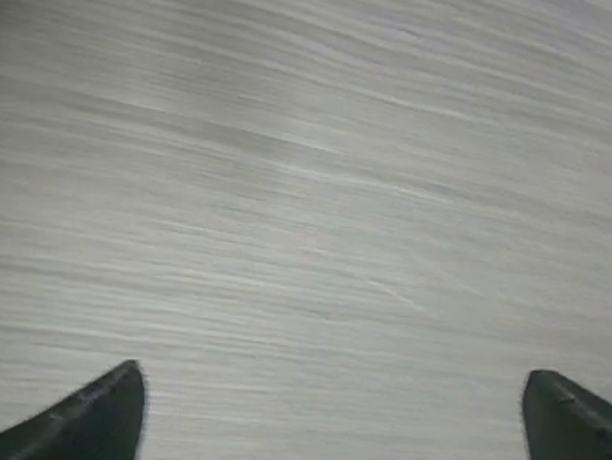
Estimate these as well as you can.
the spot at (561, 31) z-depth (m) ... 0.311
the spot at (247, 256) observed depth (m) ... 0.303
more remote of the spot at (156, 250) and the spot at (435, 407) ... spot at (435, 407)
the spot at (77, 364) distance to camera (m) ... 0.297
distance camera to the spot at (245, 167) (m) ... 0.292
